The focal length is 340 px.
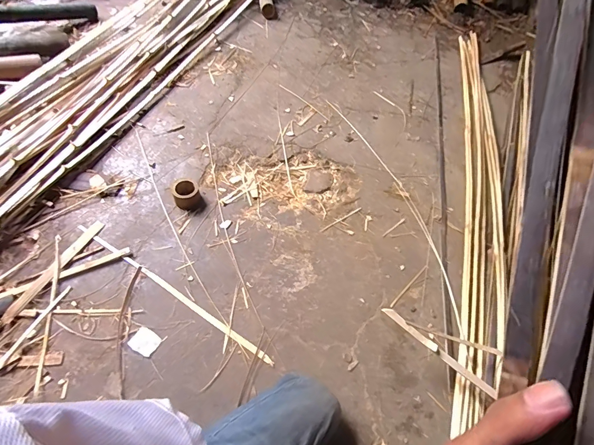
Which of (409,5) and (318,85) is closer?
(318,85)

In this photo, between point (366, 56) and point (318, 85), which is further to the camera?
point (366, 56)

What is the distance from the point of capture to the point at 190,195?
1044mm

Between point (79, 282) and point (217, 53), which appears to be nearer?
point (79, 282)

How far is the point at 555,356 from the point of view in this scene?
194mm

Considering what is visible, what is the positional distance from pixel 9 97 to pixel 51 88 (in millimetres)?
132

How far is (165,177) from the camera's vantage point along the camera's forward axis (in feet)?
3.66

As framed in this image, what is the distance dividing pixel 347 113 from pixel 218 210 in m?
0.65

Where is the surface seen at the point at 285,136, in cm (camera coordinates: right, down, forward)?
(-4.6, -32.2, 126.9)

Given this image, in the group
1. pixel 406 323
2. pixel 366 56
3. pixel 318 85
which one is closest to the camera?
pixel 406 323

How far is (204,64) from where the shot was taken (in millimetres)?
1426

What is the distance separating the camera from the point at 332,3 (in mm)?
1838

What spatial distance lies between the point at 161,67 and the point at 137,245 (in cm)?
80.0

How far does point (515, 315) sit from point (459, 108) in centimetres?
145.2

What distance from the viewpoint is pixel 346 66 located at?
60.05 inches

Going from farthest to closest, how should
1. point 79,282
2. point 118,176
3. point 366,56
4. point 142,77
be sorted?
point 366,56
point 142,77
point 118,176
point 79,282

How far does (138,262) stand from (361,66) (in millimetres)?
1252

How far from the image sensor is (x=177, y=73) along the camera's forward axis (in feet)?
4.45

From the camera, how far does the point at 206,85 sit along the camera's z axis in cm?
136.9

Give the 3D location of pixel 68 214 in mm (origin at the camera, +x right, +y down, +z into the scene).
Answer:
(-701, -24, 978)

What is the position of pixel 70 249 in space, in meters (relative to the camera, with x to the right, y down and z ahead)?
(-0.652, 0.076, 0.917)

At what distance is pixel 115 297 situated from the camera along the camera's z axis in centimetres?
87.4

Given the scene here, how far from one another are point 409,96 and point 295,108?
0.49 m
